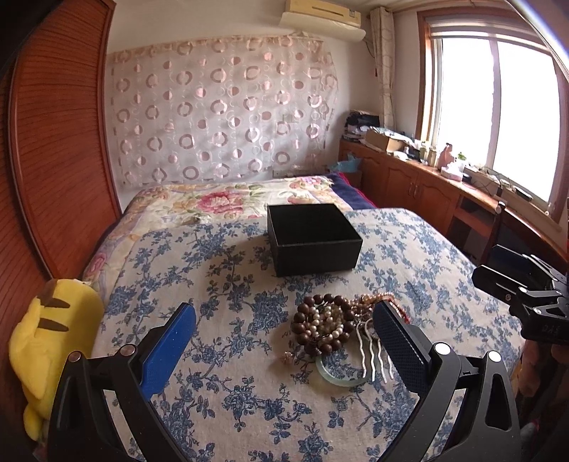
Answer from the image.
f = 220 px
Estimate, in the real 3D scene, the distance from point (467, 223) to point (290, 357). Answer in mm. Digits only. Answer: 1390
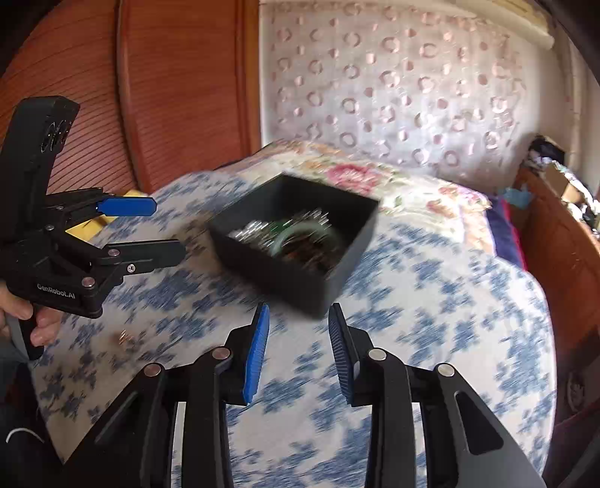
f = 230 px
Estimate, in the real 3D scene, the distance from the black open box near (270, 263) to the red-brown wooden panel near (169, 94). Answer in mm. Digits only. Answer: 999
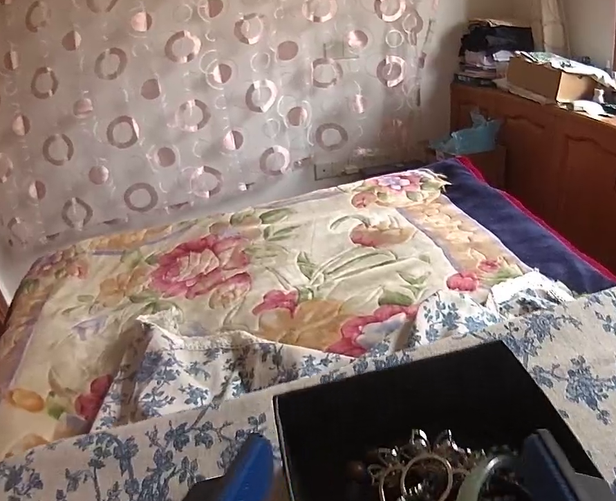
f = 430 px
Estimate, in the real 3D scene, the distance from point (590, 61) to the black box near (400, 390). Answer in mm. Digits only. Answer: 2062
